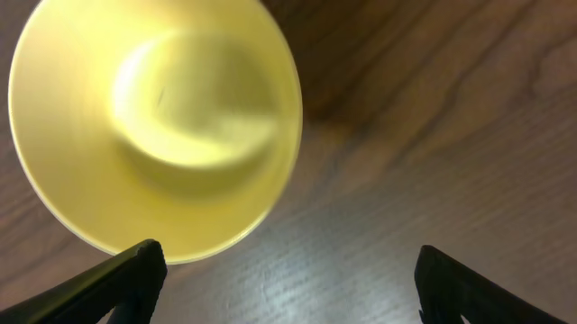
1. Tell me whether the yellow bowl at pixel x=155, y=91 is left or right of the end effector.
(A) right (B) left
B
2. If we only count the gripper's forward direction, how far is the yellow bowl from the fingertips?
(A) 13.4 centimeters (B) 8.6 centimeters (C) 20.9 centimeters
B
